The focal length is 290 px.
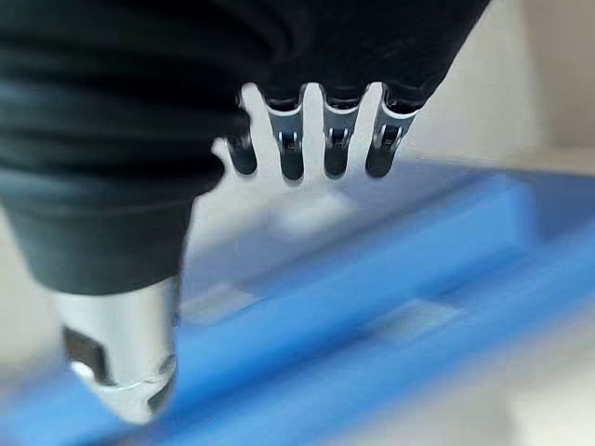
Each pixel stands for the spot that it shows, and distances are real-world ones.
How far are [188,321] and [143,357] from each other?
9.9cm

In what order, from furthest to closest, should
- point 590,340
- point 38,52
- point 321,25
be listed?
point 590,340
point 321,25
point 38,52

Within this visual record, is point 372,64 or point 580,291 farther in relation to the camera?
point 580,291

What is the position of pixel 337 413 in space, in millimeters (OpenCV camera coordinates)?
(31, 100, 166)

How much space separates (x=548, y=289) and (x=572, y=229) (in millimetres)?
34

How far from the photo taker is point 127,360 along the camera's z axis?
7.1cm

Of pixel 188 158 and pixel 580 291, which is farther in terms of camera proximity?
pixel 580 291

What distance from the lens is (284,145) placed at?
16.1 centimetres

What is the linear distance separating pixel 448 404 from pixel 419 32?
164 millimetres

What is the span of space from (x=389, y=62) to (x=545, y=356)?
164mm

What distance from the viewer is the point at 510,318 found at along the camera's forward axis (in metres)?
0.16

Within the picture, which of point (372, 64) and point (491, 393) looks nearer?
point (372, 64)

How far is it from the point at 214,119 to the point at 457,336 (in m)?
0.17

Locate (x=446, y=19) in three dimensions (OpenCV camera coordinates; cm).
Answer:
(3.5, -4.7, 6.3)

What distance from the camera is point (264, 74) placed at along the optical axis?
0.215 feet

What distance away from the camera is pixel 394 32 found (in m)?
0.07

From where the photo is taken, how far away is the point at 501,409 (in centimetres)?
13.6

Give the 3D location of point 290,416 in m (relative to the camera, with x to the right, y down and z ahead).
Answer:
(0.004, 0.102, 0.166)

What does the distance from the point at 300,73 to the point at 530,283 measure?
0.532ft

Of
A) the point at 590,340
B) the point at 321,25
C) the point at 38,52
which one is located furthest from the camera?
the point at 590,340

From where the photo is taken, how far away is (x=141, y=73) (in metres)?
0.04

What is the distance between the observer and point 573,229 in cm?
14.9

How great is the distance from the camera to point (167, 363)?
8.1cm
